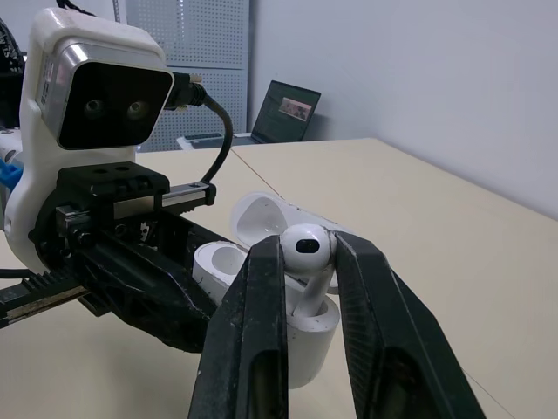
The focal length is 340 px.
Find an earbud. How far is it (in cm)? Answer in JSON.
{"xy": [306, 248], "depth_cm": 9.1}
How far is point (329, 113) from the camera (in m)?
1.090
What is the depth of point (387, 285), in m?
0.070
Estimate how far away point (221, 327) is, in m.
0.064
